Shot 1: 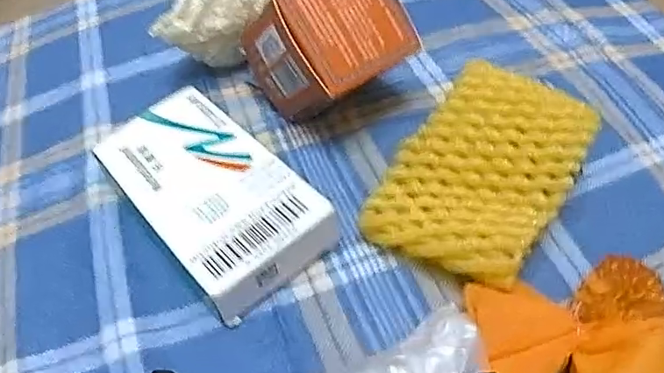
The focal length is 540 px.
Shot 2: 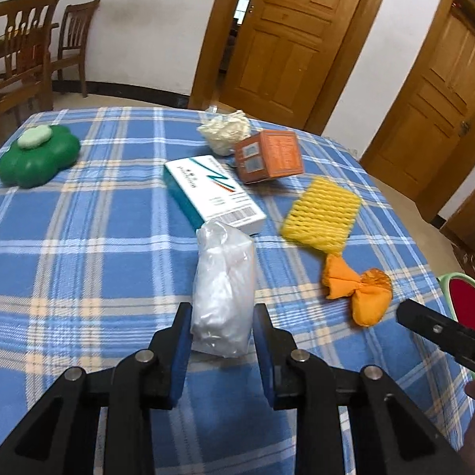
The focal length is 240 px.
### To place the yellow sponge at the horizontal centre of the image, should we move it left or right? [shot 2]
left

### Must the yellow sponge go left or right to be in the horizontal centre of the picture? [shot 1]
left

